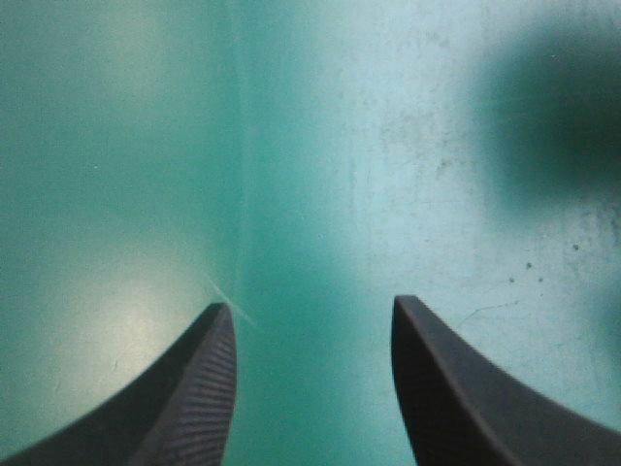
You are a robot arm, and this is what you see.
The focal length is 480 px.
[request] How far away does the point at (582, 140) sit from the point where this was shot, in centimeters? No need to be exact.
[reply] Close to 30 centimeters.
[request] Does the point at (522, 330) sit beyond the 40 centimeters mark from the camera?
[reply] No
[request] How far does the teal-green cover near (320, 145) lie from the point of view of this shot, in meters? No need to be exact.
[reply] Approximately 0.31 meters.
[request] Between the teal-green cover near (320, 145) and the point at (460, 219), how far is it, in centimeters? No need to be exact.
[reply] Best guess: 10 centimeters.
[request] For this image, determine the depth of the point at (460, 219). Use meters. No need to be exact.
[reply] It's 0.30 meters away.
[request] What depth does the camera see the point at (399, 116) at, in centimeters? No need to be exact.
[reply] Somewhere near 31 centimeters.
